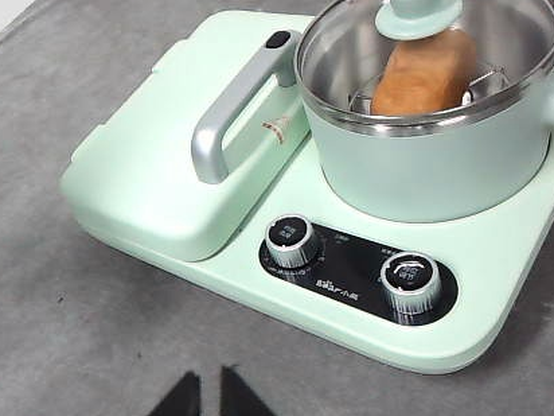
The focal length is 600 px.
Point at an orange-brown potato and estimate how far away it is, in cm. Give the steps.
Location: (428, 76)
Edge pixels: (385, 72), (473, 72)
Size in pixels = 473 - 385 = 88 px
Real size ≈ 5.9 cm
Depth = focal length * real size / size in pixels = 600 * 5.9 / 88 = 40.2 cm
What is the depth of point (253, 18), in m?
0.562
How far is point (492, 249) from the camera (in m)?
0.373
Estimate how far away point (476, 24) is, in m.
0.399
